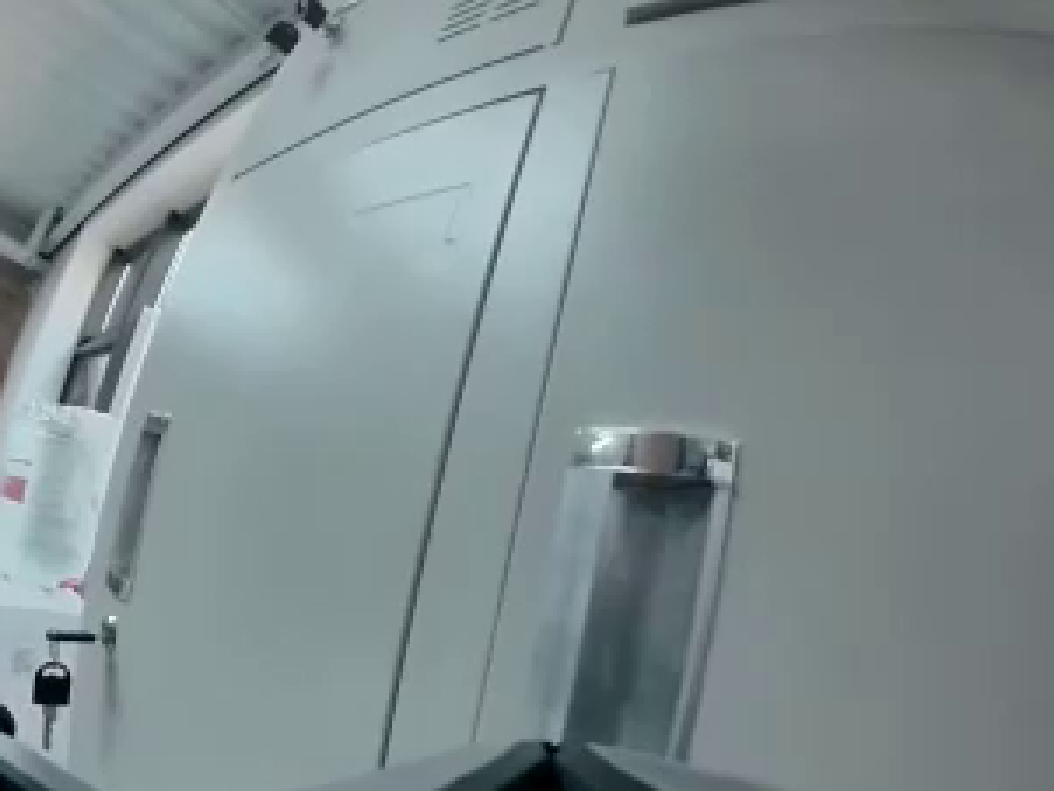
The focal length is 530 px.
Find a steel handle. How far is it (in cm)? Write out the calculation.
Location: (646, 579)
Opposite edges: (553, 575), (712, 600)
Size in the image = sqrt((712 - 553)**2 + (600 - 575)**2) = 161 px
Real size ~ 4.0 cm
Depth = focal length * real size / size in the image = 530 * 4.0 / 161 = 13.2 cm
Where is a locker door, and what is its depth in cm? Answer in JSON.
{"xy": [978, 526], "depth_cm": 9.4}
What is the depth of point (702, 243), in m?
0.14
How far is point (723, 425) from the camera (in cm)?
12.5
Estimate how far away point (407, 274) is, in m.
0.19
